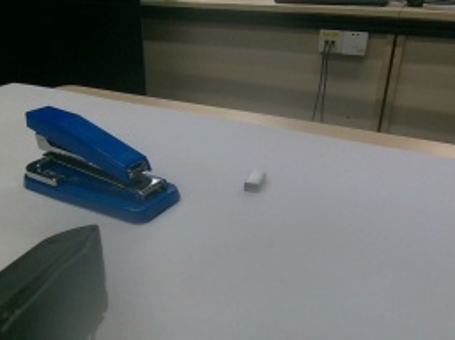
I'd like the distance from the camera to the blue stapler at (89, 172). 29.4 cm
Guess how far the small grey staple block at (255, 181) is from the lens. 31.9 cm
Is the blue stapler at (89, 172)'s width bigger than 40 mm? yes
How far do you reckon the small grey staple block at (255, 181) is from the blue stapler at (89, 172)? 13.0 cm
